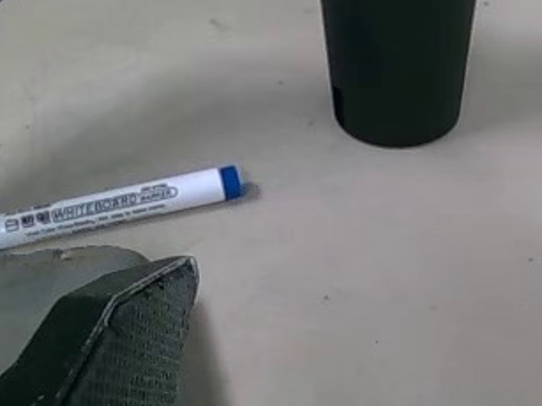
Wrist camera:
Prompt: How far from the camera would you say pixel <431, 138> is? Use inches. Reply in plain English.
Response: Relative to the camera, pixel <431, 138> sits at a depth of 11.7 inches.

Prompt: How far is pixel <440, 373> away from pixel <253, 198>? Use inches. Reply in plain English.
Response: As the crow flies, pixel <440, 373> to pixel <253, 198> is 4.4 inches.

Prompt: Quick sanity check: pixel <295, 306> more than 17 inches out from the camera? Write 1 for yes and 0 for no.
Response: 0

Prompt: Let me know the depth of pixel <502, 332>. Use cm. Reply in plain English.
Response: From where the picture was taken, pixel <502, 332> is about 21.5 centimeters away.

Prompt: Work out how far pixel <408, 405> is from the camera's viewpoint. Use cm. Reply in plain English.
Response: The estimated depth of pixel <408, 405> from the camera is 19.9 centimeters.

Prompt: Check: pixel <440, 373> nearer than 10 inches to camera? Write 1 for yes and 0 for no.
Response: 1

